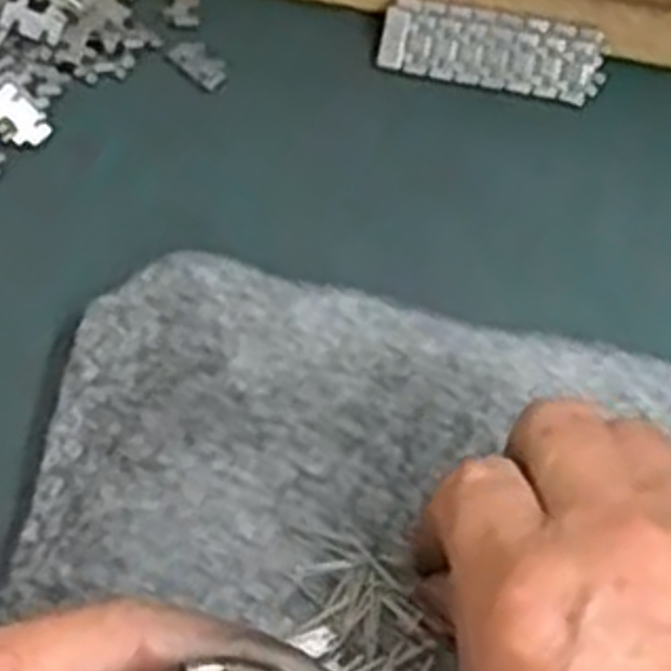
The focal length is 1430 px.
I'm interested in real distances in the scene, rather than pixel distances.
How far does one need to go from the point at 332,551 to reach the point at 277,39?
16.5 centimetres

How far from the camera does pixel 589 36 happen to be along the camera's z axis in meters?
0.42

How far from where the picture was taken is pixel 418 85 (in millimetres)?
423

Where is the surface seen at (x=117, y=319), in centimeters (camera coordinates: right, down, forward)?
(-5.6, -0.4, 37.1)

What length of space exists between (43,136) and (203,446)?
0.363 feet

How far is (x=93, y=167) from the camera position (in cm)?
41.0

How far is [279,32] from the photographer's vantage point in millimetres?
434

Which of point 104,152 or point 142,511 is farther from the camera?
point 104,152

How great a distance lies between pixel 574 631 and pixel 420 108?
7.82 inches

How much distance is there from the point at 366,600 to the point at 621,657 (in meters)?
0.09

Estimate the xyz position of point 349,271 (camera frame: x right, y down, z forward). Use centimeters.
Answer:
(0.4, -1.8, 39.8)

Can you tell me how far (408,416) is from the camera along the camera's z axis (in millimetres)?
367

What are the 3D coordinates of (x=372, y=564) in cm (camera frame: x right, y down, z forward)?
(0.9, 5.6, 34.7)

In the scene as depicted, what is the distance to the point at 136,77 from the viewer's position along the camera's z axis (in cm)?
42.3

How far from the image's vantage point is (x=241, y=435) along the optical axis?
36.3cm

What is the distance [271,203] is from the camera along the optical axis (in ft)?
1.34

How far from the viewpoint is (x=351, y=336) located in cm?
37.5

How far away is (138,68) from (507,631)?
0.23 m

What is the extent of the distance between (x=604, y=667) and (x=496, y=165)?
0.18 meters
